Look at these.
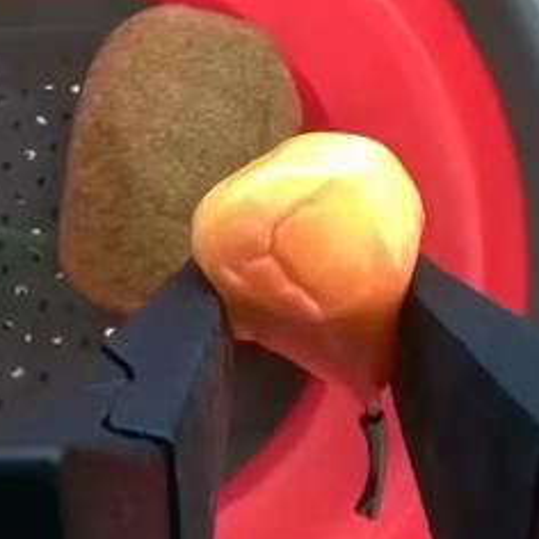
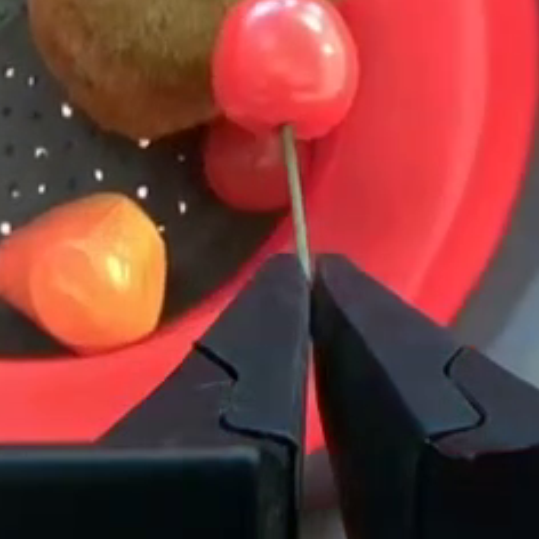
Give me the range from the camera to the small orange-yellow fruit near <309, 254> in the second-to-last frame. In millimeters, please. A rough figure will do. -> That's 88 mm.
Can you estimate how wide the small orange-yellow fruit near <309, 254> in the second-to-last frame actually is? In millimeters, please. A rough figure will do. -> I'd say 28 mm.
